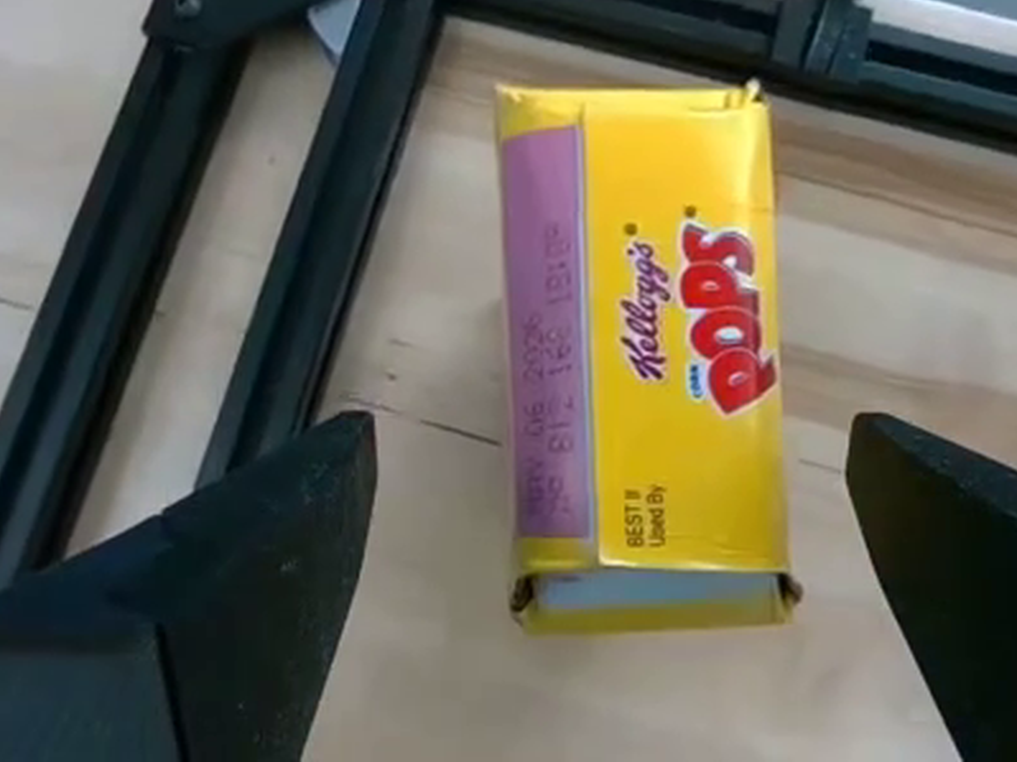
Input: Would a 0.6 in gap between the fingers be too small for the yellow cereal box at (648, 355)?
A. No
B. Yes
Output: B
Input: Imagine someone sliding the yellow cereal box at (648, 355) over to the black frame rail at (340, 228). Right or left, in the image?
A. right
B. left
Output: B
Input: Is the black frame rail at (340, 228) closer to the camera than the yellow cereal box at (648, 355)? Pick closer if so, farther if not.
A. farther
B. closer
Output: A
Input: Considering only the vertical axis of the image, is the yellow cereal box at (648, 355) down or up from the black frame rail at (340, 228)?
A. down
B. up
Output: A
